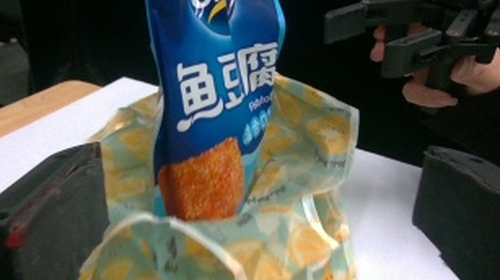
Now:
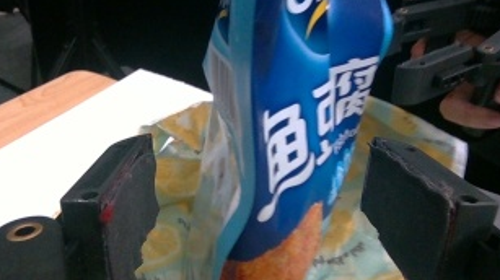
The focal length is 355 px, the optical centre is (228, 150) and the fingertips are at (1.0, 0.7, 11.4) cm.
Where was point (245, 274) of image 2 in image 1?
[176, 176]
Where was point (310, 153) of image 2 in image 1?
[218, 98]
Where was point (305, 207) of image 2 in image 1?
[220, 136]
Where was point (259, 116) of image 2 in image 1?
[171, 65]
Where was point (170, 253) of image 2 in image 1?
[137, 190]
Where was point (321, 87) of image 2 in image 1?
[225, 55]
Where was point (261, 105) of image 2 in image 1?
[174, 59]
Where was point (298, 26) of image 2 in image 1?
[201, 16]
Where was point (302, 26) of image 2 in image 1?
[204, 16]
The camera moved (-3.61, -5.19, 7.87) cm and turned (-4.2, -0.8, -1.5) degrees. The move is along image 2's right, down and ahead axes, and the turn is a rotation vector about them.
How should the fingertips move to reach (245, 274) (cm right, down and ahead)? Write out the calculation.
In image 1: (176, 176)
Lens distortion: small
Corrected for the turn = (176, 176) rotated by (4.2, 0.8, 1.5) degrees = (181, 149)
Shift in y = 149 - 274 = -125 px
Pixels from centre = 149 - 150 = -1 px
Depth = (focal length * move down - pixels from centre * move ahead) / shift = (355 * (-5.19) - (-1) * 7.87) / (-125) = (-1842.45 - (-7.87)) / (-125) = -1834.58 / (-125) = 14.7 cm
Right of the camera = (x - centre x) * depth / focal length = (245 - 228) * 14.7 / 355 = 0.7 cm
Down from the camera = (y - centre y) * depth / focal length = (274 - 150) * 14.7 / 355 = 5.1 cm
From the fingertips = (right, down, depth) - fingertips = (0.7, 5.1, 14.7) - (1.0, 0.7, 11.4) = (-0.3, 4.4, 3.3) cm
Between the fingers? no
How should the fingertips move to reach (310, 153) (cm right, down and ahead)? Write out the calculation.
In image 1: (218, 98)
Lens distortion: small
Corrected for the turn = (218, 98) rotated by (4.2, 0.8, 1.5) degrees = (225, 71)
Shift in x = 225 - 310 = -85 px
Pixels from centre = 225 - 228 = -3 px
Depth = (focal length * move right - pixels from centre * move ahead) / shift = (355 * (-3.61) - (-3) * 7.87) / (-85) = (-1281.55 - (-23.61)) / (-85) = -1257.94 / (-85) = 14.8 cm
Right of the camera = (x - centre x) * depth / focal length = (310 - 228) * 14.8 / 355 = 3.4 cm
Down from the camera = (y - centre y) * depth / focal length = (153 - 150) * 14.8 / 355 = 0.1 cm
From the fingertips = (right, down, depth) - fingertips = (3.4, 0.1, 14.8) - (1.0, 0.7, 11.4) = (2.4, -0.6, 3.4) cm
Between the fingers? no
